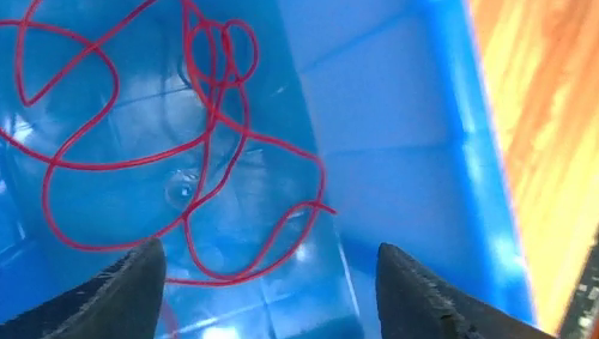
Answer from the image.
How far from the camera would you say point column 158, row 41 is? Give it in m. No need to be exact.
0.22 m.

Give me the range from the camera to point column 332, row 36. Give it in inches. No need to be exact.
Estimated at 8 in.

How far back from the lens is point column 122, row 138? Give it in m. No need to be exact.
Point column 122, row 138 sits about 0.21 m away.

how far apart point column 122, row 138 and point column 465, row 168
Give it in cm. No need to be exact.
Looks like 14 cm.

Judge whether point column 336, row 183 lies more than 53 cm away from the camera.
no

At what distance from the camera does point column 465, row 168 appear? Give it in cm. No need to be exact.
Its depth is about 14 cm.

